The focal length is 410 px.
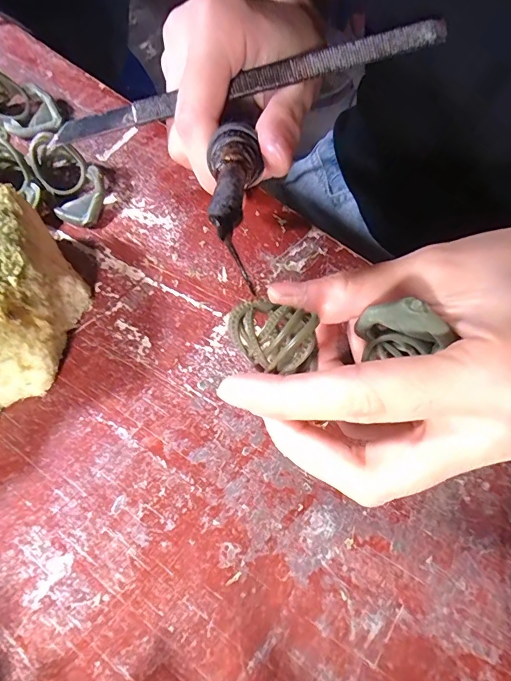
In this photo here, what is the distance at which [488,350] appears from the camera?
0.108m

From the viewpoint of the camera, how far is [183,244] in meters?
0.199

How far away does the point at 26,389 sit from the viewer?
0.532 feet

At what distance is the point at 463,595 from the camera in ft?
0.461

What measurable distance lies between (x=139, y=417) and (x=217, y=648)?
0.085 meters

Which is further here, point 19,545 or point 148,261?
point 148,261

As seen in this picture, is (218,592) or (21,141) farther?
(21,141)

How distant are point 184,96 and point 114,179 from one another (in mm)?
74

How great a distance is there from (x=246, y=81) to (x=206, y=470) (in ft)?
0.513

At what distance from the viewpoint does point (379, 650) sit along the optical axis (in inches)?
5.30

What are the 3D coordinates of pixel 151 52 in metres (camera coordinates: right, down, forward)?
(-0.348, -0.961, 1.377)

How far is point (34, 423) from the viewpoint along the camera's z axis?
16.7 cm

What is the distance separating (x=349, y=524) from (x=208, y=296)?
0.110 metres

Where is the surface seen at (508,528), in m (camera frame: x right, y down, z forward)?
(0.091, 0.067, 0.148)

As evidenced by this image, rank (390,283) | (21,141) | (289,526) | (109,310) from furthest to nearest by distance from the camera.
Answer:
1. (21,141)
2. (109,310)
3. (289,526)
4. (390,283)

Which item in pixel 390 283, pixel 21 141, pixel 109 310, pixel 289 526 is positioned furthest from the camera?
pixel 21 141

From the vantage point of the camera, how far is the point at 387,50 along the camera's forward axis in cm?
16.5

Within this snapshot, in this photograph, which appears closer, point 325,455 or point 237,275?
point 325,455

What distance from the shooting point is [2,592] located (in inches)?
5.65

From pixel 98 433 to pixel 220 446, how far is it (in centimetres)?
4.9

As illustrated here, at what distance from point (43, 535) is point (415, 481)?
0.131m

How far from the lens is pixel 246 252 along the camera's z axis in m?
0.197

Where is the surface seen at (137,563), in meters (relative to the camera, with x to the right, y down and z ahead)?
(-0.042, 0.079, 0.147)
